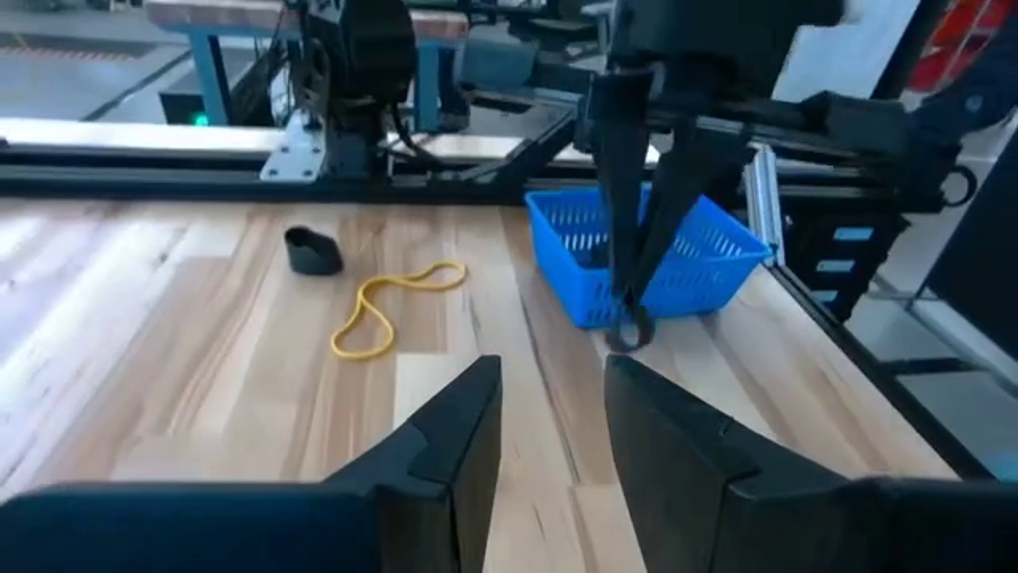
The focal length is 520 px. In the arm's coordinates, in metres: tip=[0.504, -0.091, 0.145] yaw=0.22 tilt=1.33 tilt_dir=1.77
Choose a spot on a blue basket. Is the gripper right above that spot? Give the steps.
Blue basket: at (708, 284)
Spot straight below the gripper: below the picture
Gap right in the picture ≈ 0.138 m
Gap up in the picture ≈ 0.227 m
Picture right, in the arm's axes = (cos(yaw), sin(yaw)) = (cos(0.22), sin(0.22)) = (0.976, 0.218)
Picture up, in the arm's axes = (-sin(yaw), cos(yaw)) = (-0.218, 0.976)
Move = gap right × picture right + gap up × picture up = 0.138 × (0.976, 0.218) + 0.227 × (-0.218, 0.976) = (0.085, 0.252) m
Goal = tip + move = (0.504, -0.091) + (0.085, 0.252) = (0.589, 0.161) m
Length of the move = √(0.085² + 0.252²) = 0.266 m
Lined up (within 0.02 m)? 0.266 ≥ 0.02, so no
